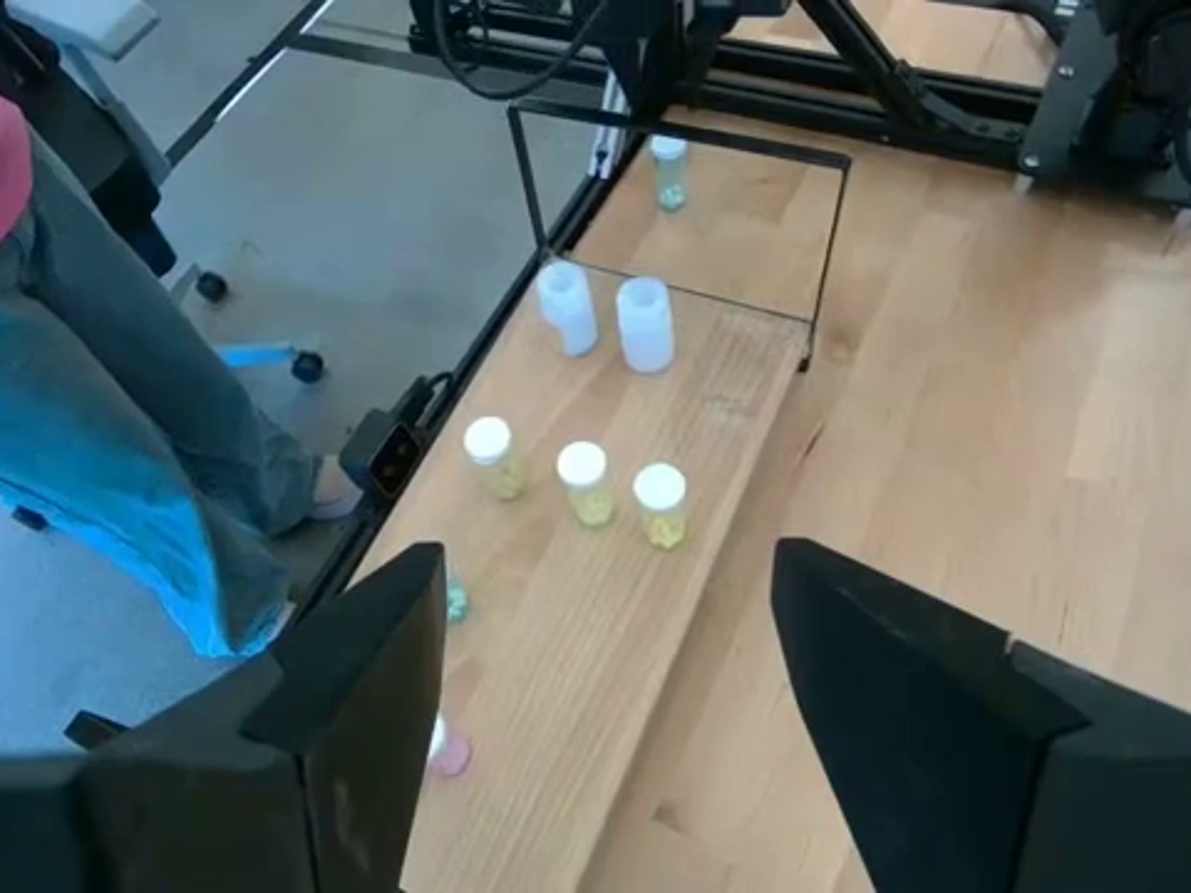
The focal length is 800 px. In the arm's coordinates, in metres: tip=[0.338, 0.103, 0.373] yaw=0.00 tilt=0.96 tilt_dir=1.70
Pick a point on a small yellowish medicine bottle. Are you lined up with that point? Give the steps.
Small yellowish medicine bottle: at (661, 482)
Going straight down, the gripper lands at: (693, 868)
Gap right in the image ≈ 0.003 m
Gap up in the image ≈ 0.170 m
Image right, in the arm's axes = (cos(yaw), sin(yaw)) = (cos(0.00), sin(0.00)) = (1.000, 0.000)
Image up, in the arm's axes = (-sin(yaw), cos(yaw)) = (0.000, 1.000)
Move = gap right × image right + gap up × image up = 0.003 × (1.000, 0.000) + 0.170 × (0.000, 1.000) = (0.003, 0.170) m
Goal = tip + move = (0.338, 0.103) + (0.003, 0.170) = (0.341, 0.273) m
Length of the move = √(0.003² + 0.170²) = 0.170 m
Lined up (within 0.02 m)? 0.170 ≥ 0.02, so no
